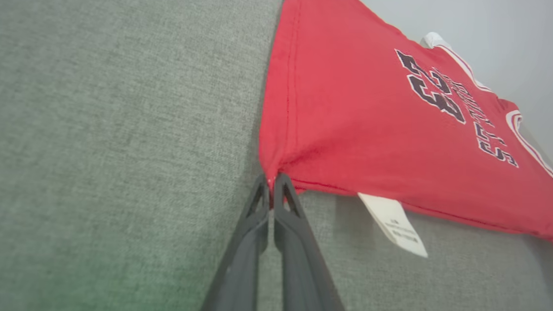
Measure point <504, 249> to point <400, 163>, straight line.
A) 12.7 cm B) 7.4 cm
A) 12.7 cm
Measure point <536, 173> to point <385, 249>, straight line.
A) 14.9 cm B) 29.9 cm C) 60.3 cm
B) 29.9 cm
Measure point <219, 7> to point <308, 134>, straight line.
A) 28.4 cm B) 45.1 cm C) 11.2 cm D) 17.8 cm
C) 11.2 cm
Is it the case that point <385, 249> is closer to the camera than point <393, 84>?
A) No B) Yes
B) Yes
